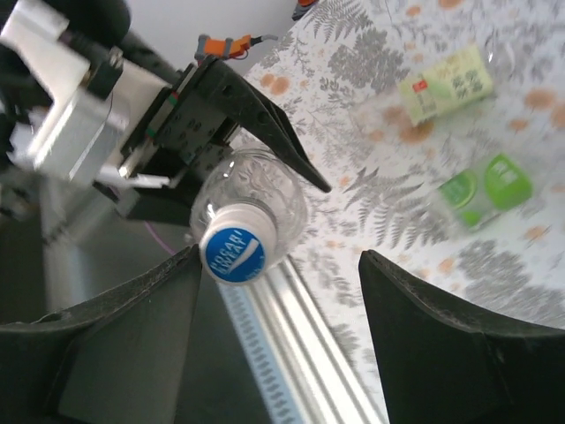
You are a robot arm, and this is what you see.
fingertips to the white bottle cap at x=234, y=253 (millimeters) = 21
